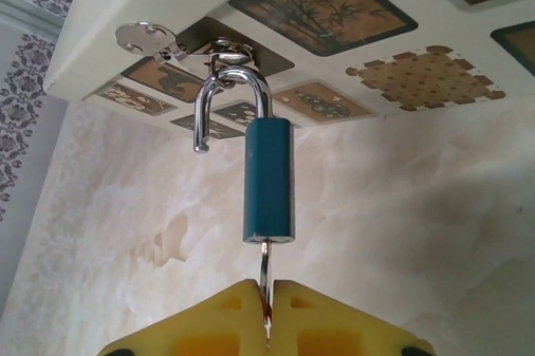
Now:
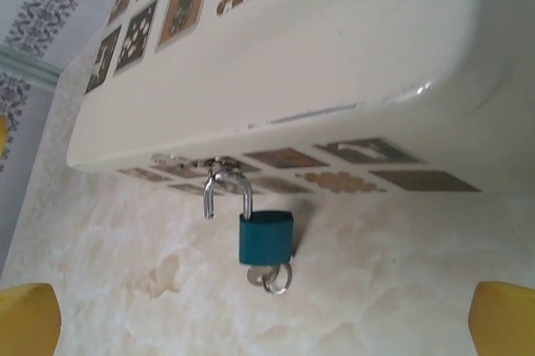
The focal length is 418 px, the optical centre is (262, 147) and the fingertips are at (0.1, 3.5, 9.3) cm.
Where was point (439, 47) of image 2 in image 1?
out of view
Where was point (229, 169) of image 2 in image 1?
[241, 64]
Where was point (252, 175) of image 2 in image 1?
[277, 83]
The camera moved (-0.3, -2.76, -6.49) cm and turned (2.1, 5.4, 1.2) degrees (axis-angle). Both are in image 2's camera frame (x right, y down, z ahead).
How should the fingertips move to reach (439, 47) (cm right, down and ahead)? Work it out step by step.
Same point in image 1: out of view, so can't triangulate
Depth ≈ 7.6 cm
Right of the camera = (x - centre x) * depth / focal length = (439 - 262) * 7.6 / 418 = 3.2 cm
Down from the camera = (y - centre y) * depth / focal length = (47 - 147) * 7.6 / 418 = -1.8 cm
From the fingertips = (right, down, depth) - fingertips = (3.2, -1.8, 7.6) - (0.1, 3.5, 9.3) = (3.1, -5.3, -1.7) cm
If I closed now, would that point be between the fingertips? no
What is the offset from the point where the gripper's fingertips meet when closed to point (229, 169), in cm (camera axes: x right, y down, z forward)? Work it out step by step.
Same point in image 1: (241, 64)
Lens distortion: small
Without the rotation = (241, 64) rotated by (-2.1, -5.4, -1.2) degrees = (200, 80)
Parallax in y = 80 - 169 = -89 px
Pixels from centre = 80 - 147 = -67 px
Depth = (focal length * move down - pixels from centre * move ahead) / parallax = (418 * (-2.76) - (-67) * (-6.49)) / (-89) = (-1153.68 - 434.83) / (-89) = -1588.51 / (-89) = 17.8 cm
Right of the camera = (x - centre x) * depth / focal length = (229 - 262) * 17.8 / 418 = -1.4 cm
Down from the camera = (y - centre y) * depth / focal length = (169 - 147) * 17.8 / 418 = 0.9 cm
From the fingertips = (right, down, depth) - fingertips = (-1.4, 0.9, 17.8) - (0.1, 3.5, 9.3) = (-1.5, -2.6, 8.5) cm
If I closed now, would that point be between the fingertips? no
